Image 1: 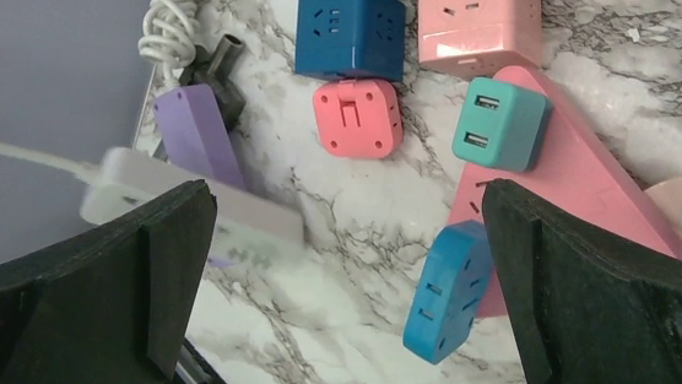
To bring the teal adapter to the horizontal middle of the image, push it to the left.
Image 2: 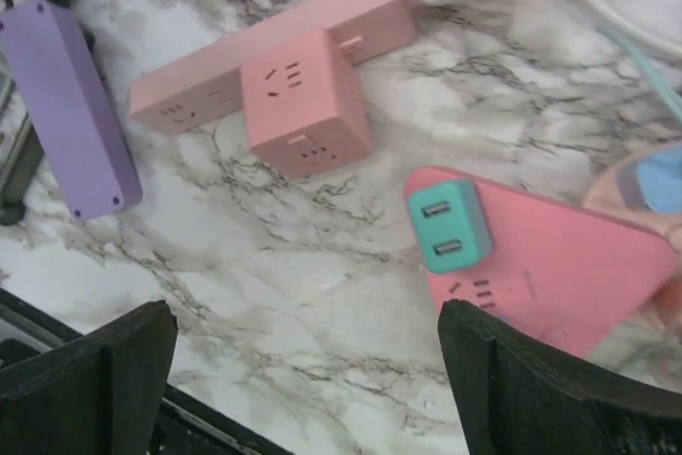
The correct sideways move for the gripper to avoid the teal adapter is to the left.
